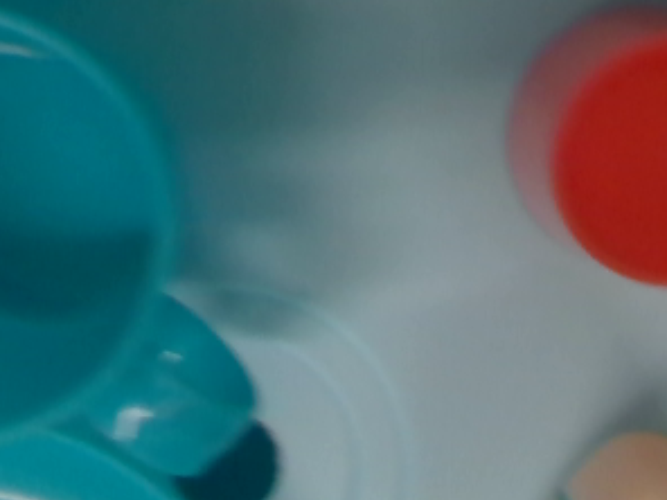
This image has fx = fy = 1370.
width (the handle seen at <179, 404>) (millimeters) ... 19
